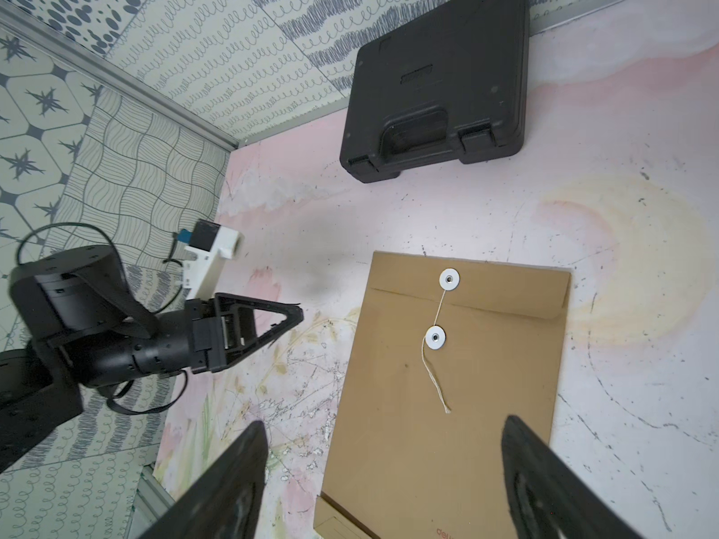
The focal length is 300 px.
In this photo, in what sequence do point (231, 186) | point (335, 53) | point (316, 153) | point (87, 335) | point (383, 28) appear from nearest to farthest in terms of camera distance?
point (87, 335), point (383, 28), point (335, 53), point (316, 153), point (231, 186)

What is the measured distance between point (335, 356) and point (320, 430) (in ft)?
0.30

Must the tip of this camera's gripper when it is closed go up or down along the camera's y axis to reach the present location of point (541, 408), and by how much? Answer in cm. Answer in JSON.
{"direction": "down", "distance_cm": 7.0}

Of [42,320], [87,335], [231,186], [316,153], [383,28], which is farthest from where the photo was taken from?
[231,186]

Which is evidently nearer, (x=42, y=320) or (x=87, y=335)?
(x=42, y=320)

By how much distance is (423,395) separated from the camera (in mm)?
338

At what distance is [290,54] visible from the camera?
502mm

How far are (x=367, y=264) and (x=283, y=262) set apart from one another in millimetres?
193

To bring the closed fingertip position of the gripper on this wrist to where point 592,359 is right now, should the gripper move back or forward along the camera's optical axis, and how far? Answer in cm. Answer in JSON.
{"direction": "forward", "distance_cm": 15.6}

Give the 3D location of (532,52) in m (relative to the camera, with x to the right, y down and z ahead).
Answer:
(0.209, -0.243, 0.343)

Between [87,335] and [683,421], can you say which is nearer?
[683,421]

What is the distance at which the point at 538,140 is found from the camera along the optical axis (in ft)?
1.05

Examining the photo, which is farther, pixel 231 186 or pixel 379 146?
pixel 231 186

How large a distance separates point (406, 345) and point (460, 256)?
0.12 meters

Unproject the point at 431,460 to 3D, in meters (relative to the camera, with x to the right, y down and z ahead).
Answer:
(0.077, 0.188, 0.318)

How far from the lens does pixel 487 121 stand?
293mm

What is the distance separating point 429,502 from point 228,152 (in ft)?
2.76

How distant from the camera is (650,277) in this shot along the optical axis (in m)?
0.24

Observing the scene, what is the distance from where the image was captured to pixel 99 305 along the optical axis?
0.27 m

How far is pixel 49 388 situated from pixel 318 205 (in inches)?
14.72

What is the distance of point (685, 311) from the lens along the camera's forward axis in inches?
8.69

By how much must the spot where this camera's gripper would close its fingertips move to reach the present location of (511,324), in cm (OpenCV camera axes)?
(14.8, 0.3, 20.2)

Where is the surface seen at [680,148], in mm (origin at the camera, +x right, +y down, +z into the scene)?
(281, -99, 242)

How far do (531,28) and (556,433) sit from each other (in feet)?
1.42

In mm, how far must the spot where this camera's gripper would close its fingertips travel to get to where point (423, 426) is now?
268

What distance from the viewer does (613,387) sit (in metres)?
0.24

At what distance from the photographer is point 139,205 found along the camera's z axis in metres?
0.69
